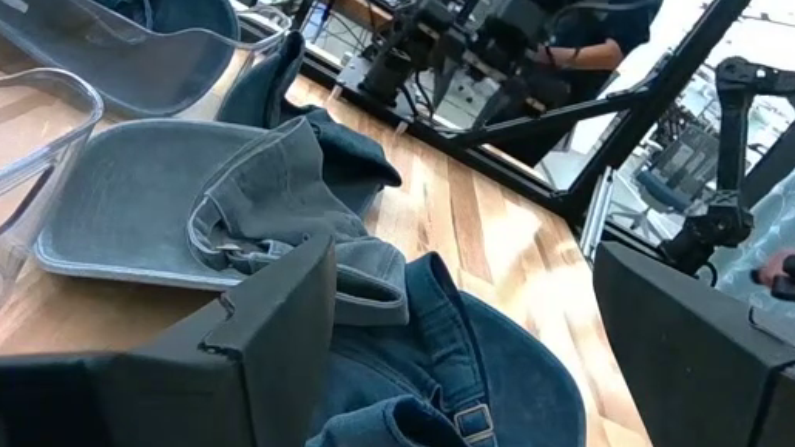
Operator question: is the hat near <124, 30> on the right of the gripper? No
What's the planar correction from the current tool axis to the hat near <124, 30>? The gripper should go 23.2 cm left and 3.6 cm up.
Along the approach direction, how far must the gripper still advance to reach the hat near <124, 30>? Around 26.6 cm forward.
